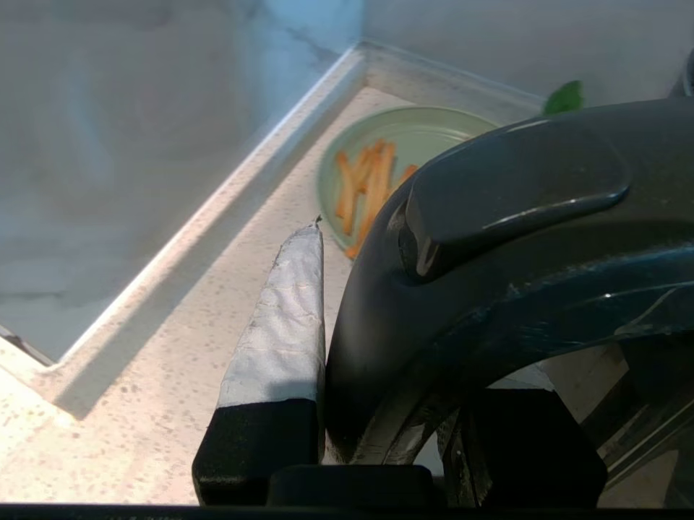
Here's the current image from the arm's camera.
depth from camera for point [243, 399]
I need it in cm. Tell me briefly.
8.3 cm or so.
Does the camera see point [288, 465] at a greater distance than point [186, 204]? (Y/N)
N.
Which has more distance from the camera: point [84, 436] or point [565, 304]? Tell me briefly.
That would be point [84, 436].
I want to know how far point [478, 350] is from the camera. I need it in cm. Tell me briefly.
Approximately 7.5 cm.
